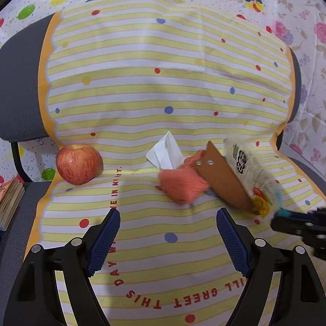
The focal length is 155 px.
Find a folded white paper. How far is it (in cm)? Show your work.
Position in the image: (164, 151)
Opposite edges: (155, 166), (177, 144)
Span in the image = √((177 - 155)² + (166 - 144)²) = 31 px
Real span ≈ 5.7 cm
Depth = focal length × real span / span in the image = 155 × 5.7 / 31 = 28.5 cm
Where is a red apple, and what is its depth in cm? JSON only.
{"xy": [77, 164], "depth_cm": 21.4}
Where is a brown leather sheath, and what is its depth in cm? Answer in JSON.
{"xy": [223, 182], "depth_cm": 21.2}
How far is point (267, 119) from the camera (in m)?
0.310
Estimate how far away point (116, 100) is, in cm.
21.1
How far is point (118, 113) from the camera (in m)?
0.225
